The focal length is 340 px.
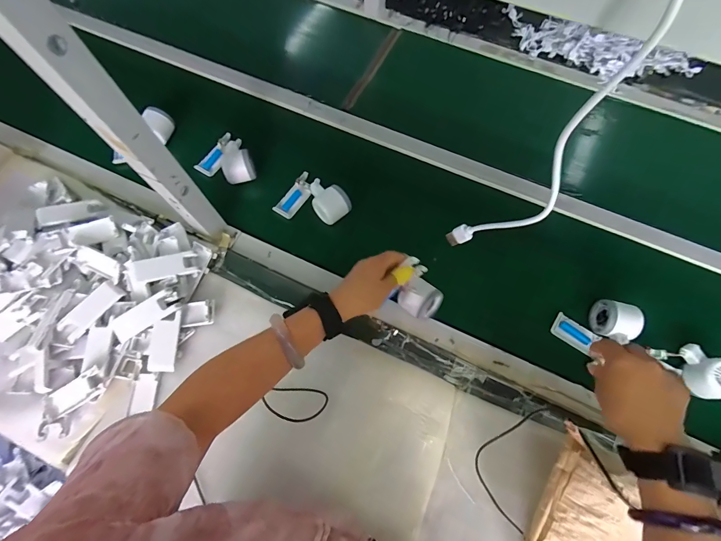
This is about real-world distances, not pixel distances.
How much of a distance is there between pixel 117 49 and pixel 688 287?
1043mm

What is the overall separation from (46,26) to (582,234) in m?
0.868

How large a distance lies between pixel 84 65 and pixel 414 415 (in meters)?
0.595

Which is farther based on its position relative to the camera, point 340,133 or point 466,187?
point 466,187

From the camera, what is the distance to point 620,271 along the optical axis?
66.7cm

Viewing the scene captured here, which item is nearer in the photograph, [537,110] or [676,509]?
[676,509]

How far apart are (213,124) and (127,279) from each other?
364mm

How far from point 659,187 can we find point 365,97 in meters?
1.046

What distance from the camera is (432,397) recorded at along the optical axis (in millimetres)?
547

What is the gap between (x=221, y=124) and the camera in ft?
2.366

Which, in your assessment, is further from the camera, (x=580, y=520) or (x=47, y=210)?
(x=47, y=210)

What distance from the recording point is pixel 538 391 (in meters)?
0.543

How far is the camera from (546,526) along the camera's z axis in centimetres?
40.6

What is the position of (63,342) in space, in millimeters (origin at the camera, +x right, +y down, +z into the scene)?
(-456, 111, 526)

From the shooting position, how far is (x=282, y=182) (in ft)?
2.317

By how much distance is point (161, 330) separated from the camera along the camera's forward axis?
540 millimetres

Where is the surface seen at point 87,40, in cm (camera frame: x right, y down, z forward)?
(-41.9, -35.3, 52.5)

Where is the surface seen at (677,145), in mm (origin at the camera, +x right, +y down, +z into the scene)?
(990, -390, 1072)

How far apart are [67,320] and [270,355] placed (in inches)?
14.44

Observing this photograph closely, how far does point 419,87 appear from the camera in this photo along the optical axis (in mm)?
794

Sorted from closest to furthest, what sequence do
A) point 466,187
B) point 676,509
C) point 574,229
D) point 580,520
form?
point 676,509
point 580,520
point 574,229
point 466,187

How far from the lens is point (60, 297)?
1.785 feet

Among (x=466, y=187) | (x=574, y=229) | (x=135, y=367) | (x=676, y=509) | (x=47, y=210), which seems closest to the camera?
(x=676, y=509)
